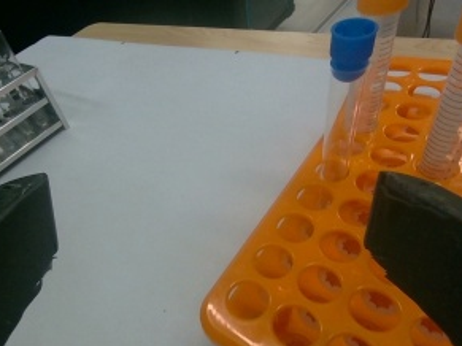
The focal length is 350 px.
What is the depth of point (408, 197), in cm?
7.6
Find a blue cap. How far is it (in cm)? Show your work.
Pixel: (353, 30)
Endpoints: (331, 49), (372, 49)
Span in the image = 372 - 331 = 41 px
Physical span: about 1.5 cm
Distance from the camera = focal length * physical span / span in the image = 350 * 1.5 / 41 = 12.8 cm
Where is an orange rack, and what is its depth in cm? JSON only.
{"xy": [308, 316], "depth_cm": 14.3}
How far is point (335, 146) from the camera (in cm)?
17.2
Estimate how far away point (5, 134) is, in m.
0.34
